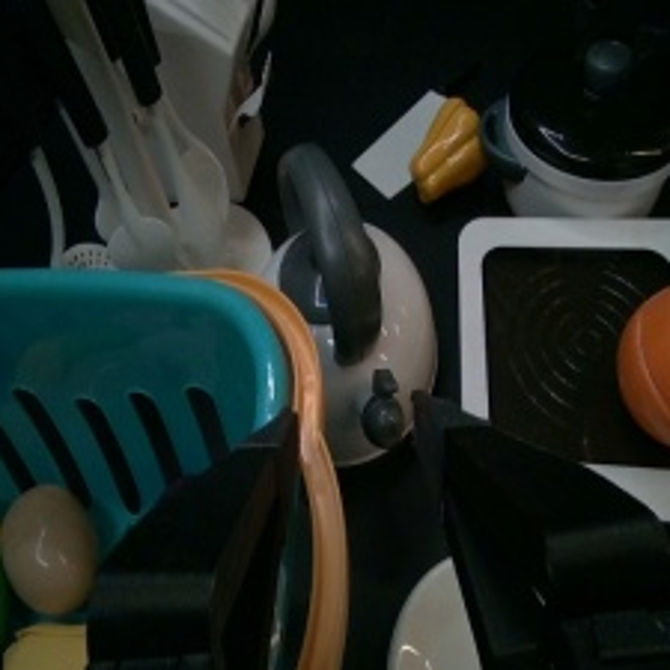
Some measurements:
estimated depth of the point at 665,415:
23.0 centimetres
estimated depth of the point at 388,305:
26.4 centimetres
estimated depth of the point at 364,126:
42.2 centimetres
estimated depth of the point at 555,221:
32.4 centimetres
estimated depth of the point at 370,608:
25.4 centimetres
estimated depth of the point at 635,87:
30.5 centimetres
